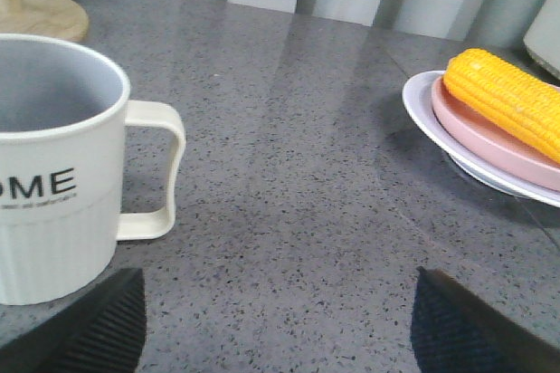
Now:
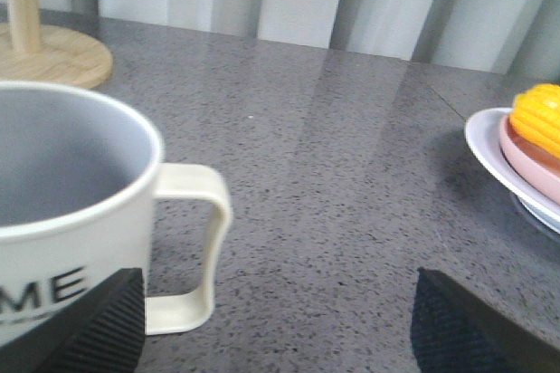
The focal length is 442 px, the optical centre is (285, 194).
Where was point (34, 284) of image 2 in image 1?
[39, 177]
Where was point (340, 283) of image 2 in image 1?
[283, 211]
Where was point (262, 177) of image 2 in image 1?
[223, 127]
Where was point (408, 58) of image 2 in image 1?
[369, 24]
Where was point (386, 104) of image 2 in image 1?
[343, 66]
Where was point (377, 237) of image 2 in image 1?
[319, 177]
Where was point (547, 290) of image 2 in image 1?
[455, 220]
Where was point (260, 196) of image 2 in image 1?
[220, 142]
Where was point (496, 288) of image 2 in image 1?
[412, 218]
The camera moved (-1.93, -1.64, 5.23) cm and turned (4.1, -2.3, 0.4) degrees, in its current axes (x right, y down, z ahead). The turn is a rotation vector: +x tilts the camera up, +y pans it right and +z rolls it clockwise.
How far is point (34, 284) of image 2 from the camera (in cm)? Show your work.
Match in image 1: (39, 177)
Lens distortion: small
Without the rotation = (39, 177) rotated by (-4.1, 2.3, -0.4) degrees = (62, 210)
Disparity in y = 210 - 284 = -74 px
Pixels from centre = 210 - 194 = 16 px
Depth = (focal length · move down - pixels from centre · move ahead) / disparity = (442 · (-1.64) - 16 · 5.23) / (-74) = (-724.88 - 83.68) / (-74) = -808.56 / (-74) = 10.9 cm
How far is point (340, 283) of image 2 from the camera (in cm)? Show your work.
Match in image 1: (283, 211)
Lens distortion: small
Without the rotation = (283, 211) rotated by (-4.1, 2.3, -0.4) degrees = (301, 243)
Disparity in y = 243 - 283 = -40 px
Pixels from centre = 243 - 194 = 49 px
Depth = (focal length · move down - pixels from centre · move ahead) / disparity = (442 · (-1.64) - 49 · 5.23) / (-40) = (-724.88 - 256.27) / (-40) = -981.15 / (-40) = 24.5 cm
